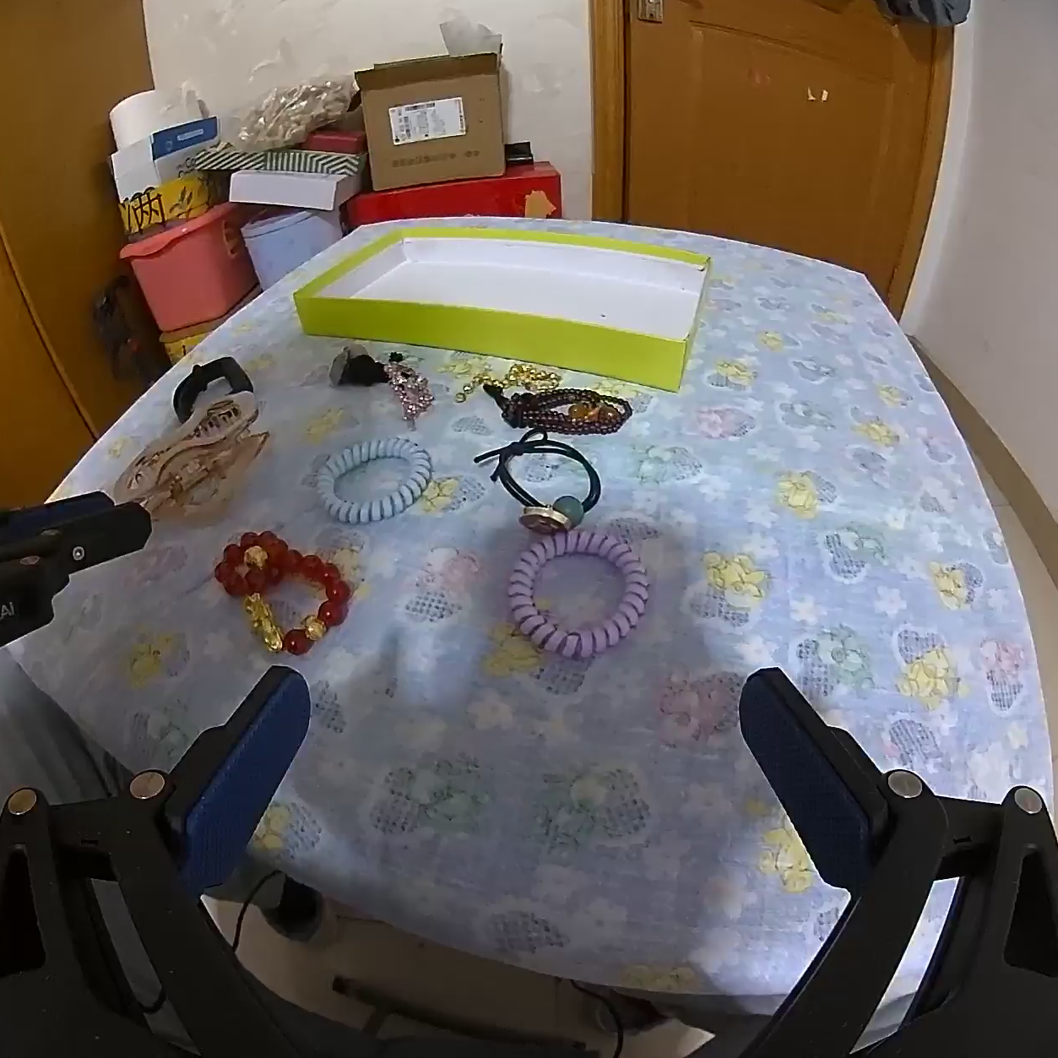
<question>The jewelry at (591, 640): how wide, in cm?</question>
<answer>Something like 5.0 cm.</answer>
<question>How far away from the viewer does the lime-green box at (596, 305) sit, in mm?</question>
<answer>Estimated at 344 mm.</answer>
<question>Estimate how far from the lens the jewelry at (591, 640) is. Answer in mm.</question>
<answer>I'd estimate 175 mm.</answer>
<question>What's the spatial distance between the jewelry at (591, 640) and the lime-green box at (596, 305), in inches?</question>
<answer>My estimate is 10.3 in.</answer>
